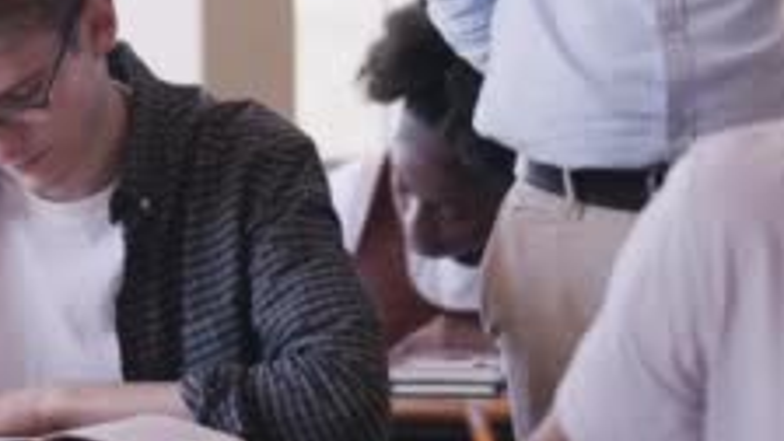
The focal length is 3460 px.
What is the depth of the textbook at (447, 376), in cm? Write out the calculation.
Opposite edges: (389, 378), (504, 375)
Actual size ≈ 16.4 cm
Size in pixels = √((504 - 389)² + (378 - 375)²) = 115 px
Depth = focal length · actual size / size in pixels = 3460 · 16.4 / 115 = 493.4 cm
